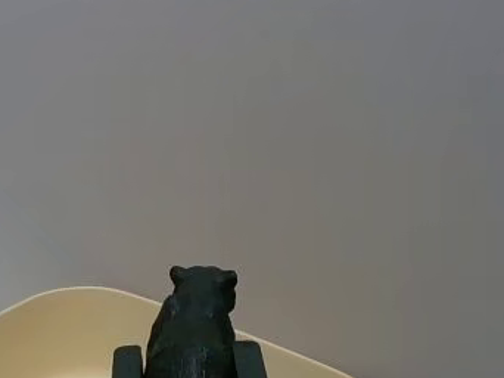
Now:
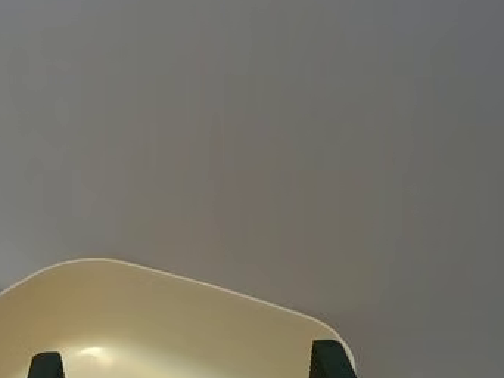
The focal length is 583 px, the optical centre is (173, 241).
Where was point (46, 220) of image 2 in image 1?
[46, 241]
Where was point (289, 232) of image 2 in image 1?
[324, 275]
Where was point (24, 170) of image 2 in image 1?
[27, 184]
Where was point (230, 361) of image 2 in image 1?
out of view
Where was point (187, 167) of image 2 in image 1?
[214, 194]
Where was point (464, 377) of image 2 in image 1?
out of view
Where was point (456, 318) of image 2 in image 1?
out of view
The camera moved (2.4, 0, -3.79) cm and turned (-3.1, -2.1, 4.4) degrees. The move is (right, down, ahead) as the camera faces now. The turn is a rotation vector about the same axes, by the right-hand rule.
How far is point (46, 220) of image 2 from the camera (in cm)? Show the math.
Match in image 1: (46, 241)
Lens distortion: small
Corrected for the turn = (46, 241) rotated by (3.1, 2.1, -4.4) degrees = (67, 218)
Parallax in x = 67 - 46 = 21 px
Pixels from centre = 67 - 173 = -106 px
Depth = (focal length * move right - pixels from centre * move ahead) / parallax = (583 * 2.4 - (-106) * (-3.79)) / 21 = (1399.2 - 401.74) / 21 = 997.46 / 21 = 47.5 cm
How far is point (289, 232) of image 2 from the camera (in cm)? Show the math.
Match in image 1: (324, 275)
Lens distortion: small
Corrected for the turn = (324, 275) rotated by (3.1, 2.1, -4.4) degrees = (348, 231)
Parallax in x = 348 - 289 = 59 px
Pixels from centre = 348 - 173 = 175 px
Depth = (focal length * move right - pixels from centre * move ahead) / parallax = (583 * 2.4 - 175 * (-3.79)) / 59 = (1399.2 - (-663.25)) / 59 = 2062.45 / 59 = 35.0 cm
